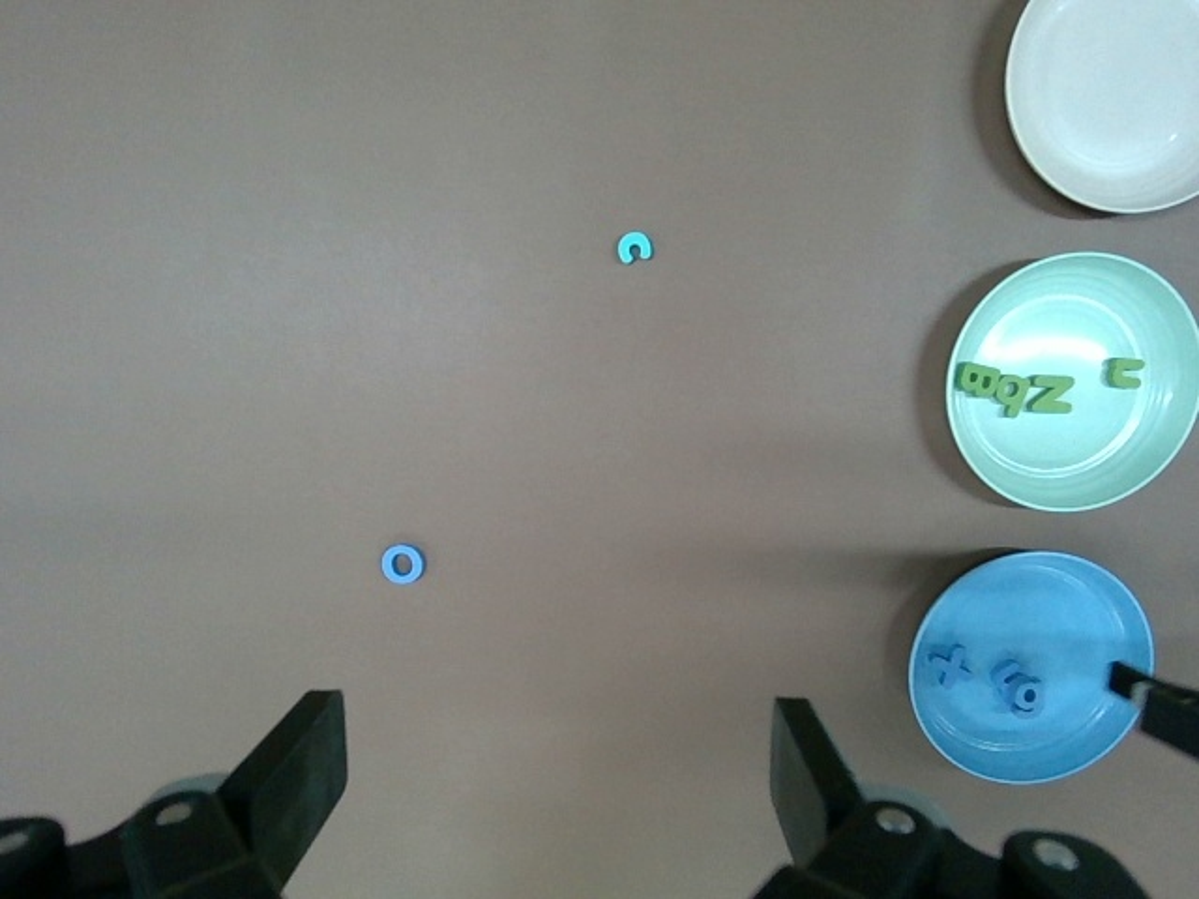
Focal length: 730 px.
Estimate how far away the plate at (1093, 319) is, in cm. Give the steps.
True size ≈ 19.8 cm
Opposite edges: (1072, 253), (1072, 510)
Size in the image = 510 - 253 = 257 px
Distance from the camera = focal length · true size / size in the image = 730 · 19.8 / 257 = 56.2 cm
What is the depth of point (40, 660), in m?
0.601
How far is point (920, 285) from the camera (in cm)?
56.6
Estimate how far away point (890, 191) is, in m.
0.556
